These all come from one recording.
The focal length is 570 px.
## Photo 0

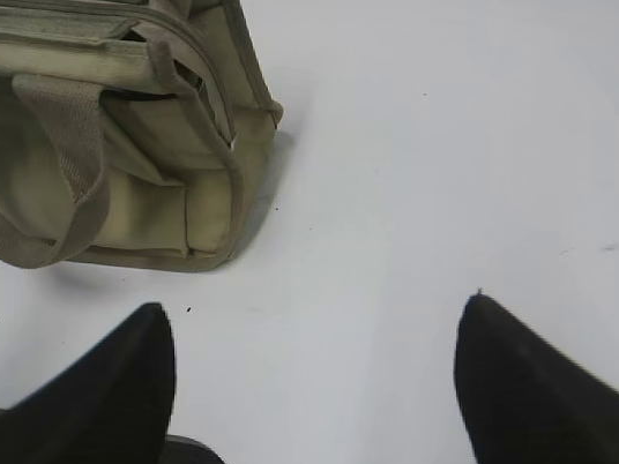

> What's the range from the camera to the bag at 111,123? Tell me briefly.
307 millimetres or so.
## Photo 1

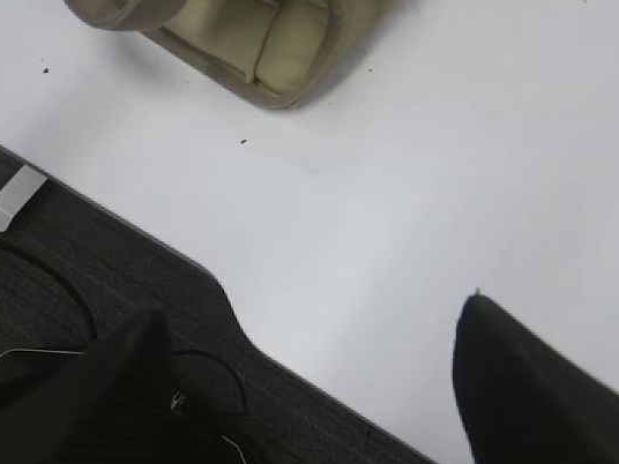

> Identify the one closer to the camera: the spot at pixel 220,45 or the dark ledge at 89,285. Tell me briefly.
The spot at pixel 220,45, by the look of it.
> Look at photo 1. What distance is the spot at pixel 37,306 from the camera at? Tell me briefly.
Somewhere near 1179 millimetres.
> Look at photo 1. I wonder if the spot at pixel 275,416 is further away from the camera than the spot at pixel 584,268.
yep
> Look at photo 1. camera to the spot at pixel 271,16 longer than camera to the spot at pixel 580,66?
nope
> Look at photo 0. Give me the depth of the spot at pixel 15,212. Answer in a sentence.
It's roughly 387 millimetres from the lens.
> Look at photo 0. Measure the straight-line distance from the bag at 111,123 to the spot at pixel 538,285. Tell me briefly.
277 millimetres or so.
